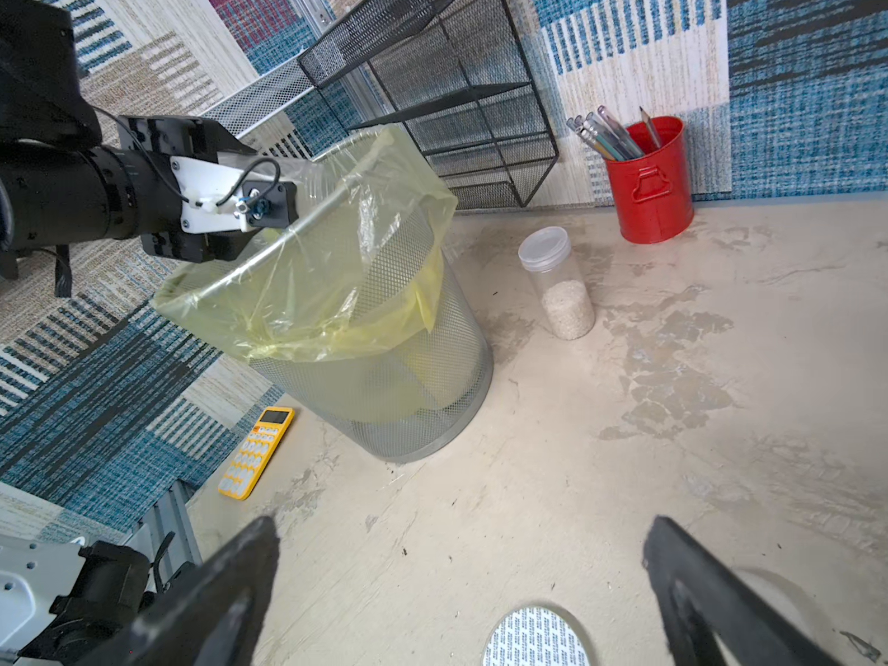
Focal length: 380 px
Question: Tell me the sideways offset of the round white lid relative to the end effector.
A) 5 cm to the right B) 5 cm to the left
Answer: A

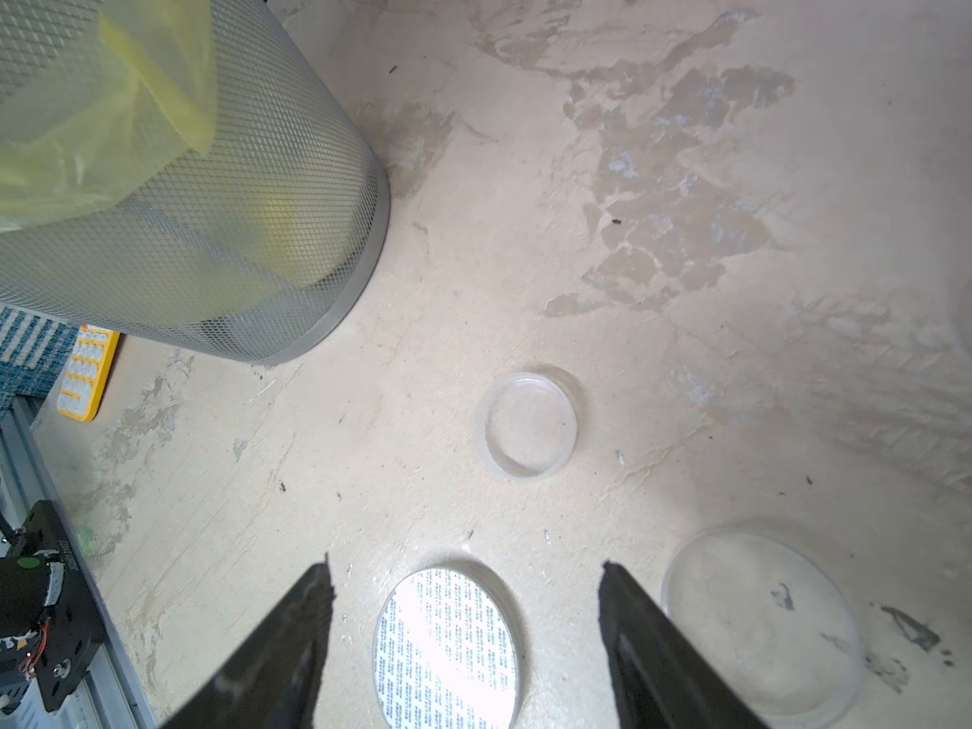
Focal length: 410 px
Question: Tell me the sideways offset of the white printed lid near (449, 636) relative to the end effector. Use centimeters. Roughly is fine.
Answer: 1 cm to the left

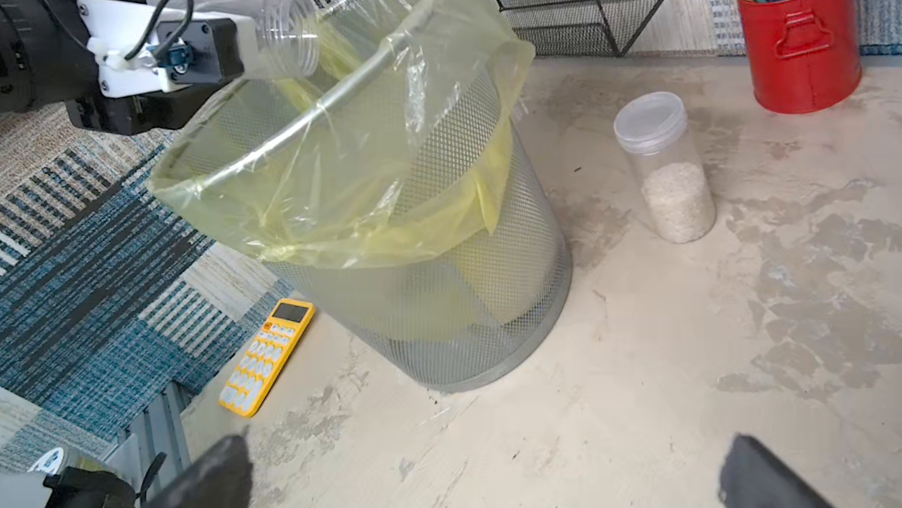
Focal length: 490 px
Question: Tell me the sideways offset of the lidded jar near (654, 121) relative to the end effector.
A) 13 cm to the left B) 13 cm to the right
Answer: B

